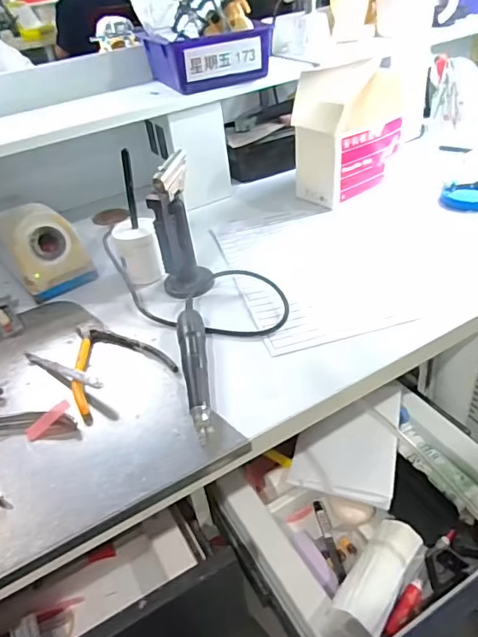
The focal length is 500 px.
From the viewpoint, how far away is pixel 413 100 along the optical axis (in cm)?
95.8

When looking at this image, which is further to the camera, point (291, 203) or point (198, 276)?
point (291, 203)

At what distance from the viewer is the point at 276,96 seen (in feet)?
3.161

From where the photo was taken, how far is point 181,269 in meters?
0.583

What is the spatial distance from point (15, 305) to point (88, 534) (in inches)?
14.15

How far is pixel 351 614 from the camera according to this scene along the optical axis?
0.400 m

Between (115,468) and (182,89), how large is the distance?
20.70 inches

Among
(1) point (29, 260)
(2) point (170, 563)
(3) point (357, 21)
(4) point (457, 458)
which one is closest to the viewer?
(2) point (170, 563)

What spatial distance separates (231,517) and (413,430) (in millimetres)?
233

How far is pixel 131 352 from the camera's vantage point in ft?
1.749

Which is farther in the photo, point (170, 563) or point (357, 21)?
point (357, 21)

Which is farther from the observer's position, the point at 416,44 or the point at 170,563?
the point at 416,44

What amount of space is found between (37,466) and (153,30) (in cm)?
65.3

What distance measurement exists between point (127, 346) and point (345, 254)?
0.315 m

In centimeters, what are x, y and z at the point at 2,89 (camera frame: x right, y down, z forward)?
(-37.0, -35.9, 78.9)

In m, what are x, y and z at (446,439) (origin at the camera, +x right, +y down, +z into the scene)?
(0.233, 0.135, 0.564)

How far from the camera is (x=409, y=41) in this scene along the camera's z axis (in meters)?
0.904

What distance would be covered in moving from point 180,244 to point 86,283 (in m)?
0.155

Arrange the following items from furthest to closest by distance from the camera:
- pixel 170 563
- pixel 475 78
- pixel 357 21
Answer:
pixel 475 78, pixel 357 21, pixel 170 563

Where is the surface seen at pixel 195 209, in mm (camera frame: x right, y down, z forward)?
(-68, -168, 779)

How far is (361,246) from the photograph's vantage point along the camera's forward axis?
0.682m

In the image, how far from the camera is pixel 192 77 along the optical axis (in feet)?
2.249

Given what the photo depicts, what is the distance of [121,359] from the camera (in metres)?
0.523
